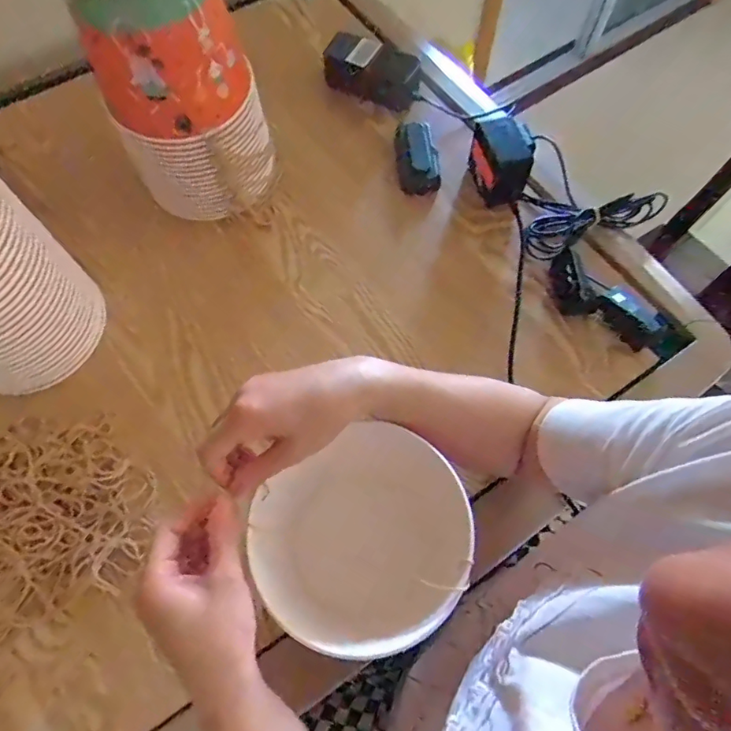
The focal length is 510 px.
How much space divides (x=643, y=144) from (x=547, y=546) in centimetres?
47.7

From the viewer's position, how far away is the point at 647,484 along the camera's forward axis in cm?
31.1

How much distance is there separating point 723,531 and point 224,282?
0.51m

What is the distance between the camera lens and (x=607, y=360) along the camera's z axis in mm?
554

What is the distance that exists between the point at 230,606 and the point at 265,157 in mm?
504

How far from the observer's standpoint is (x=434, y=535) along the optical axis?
47.8cm

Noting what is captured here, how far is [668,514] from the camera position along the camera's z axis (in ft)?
0.96

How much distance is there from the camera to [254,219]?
0.62 m

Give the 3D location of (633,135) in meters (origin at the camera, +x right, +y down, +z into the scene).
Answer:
(0.302, -0.259, 0.570)

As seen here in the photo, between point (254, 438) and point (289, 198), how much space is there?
15.65 inches

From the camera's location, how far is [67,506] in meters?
0.47

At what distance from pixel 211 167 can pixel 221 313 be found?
158 mm

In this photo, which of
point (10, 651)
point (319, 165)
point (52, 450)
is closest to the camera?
point (10, 651)

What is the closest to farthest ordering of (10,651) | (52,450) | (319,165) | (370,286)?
(10,651), (52,450), (370,286), (319,165)

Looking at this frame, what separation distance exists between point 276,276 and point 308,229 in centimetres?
7.5

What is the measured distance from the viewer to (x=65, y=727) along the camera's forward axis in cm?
42.1

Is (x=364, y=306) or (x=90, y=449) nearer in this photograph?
(x=90, y=449)

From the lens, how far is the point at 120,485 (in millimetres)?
492

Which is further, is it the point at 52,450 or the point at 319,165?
the point at 319,165

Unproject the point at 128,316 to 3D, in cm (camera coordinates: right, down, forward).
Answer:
(-27.1, -5.6, 57.7)

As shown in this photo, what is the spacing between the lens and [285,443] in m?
0.34

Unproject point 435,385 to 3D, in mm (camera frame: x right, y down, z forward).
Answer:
(54, 16, 391)

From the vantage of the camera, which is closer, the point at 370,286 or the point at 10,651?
the point at 10,651
